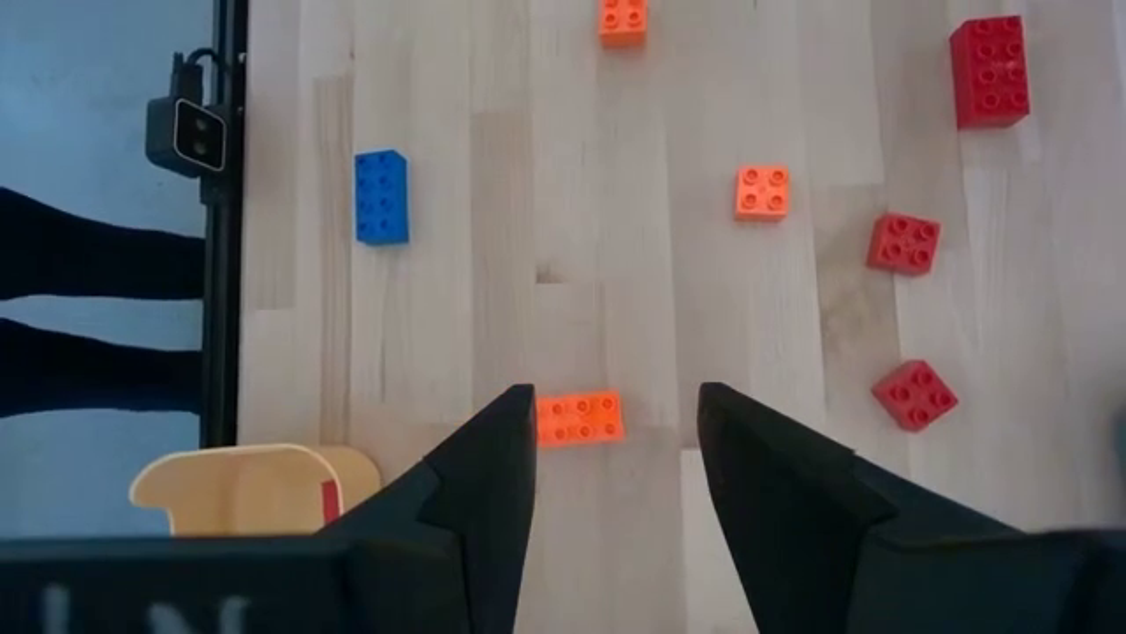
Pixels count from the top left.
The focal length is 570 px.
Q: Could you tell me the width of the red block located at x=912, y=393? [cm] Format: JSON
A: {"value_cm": 3.4}
